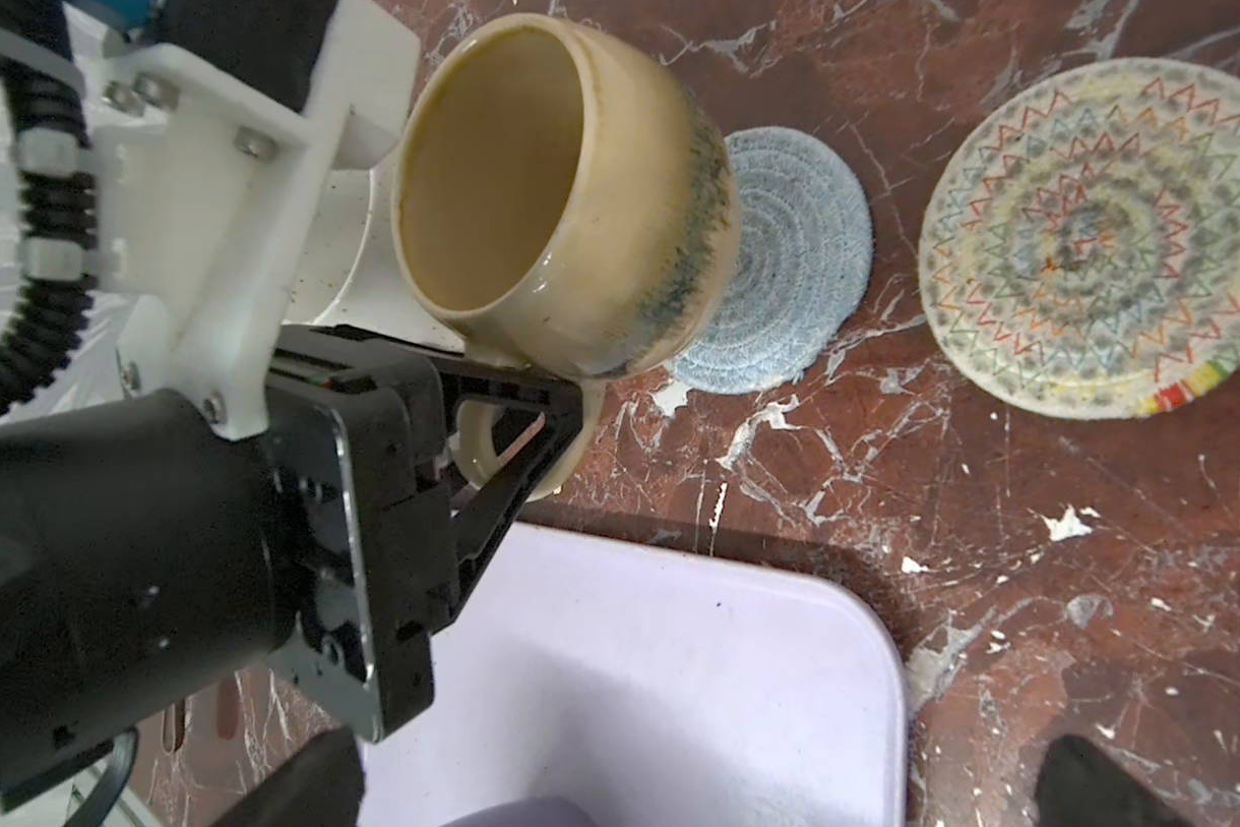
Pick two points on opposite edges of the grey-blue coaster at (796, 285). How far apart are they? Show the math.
Actual size: about 9.7 cm
Edges: (749, 391), (815, 139)
Apparent size = sqrt((815 - 749)^2 + (391 - 139)^2) = 260 px
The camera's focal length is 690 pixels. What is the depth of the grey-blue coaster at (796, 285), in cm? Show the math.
Distance = focal length * actual size / apparent size = 690 * 9.7 / 260 = 25.7 cm
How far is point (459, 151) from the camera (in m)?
0.231
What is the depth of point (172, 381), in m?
0.138
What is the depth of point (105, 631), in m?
0.113
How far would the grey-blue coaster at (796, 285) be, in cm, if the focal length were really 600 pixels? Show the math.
Distance = focal length * actual size / apparent size = 600 * 9.7 / 260 = 22.4 cm
